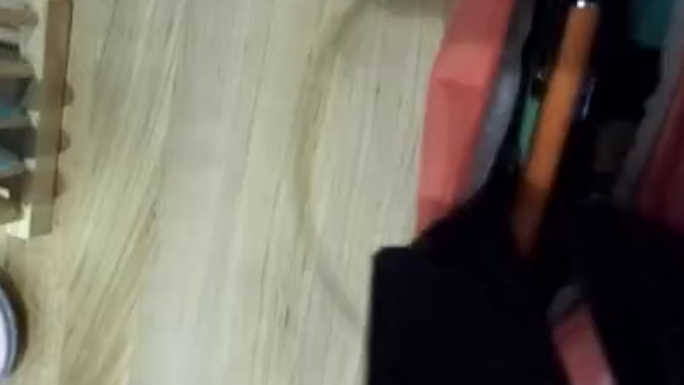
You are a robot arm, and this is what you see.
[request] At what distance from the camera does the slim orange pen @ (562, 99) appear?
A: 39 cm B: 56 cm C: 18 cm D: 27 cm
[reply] C
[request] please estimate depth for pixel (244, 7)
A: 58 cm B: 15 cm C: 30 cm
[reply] C
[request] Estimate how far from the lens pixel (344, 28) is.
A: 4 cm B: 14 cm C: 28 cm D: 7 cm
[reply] C
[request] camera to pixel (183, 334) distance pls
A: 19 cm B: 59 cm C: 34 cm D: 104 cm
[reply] C
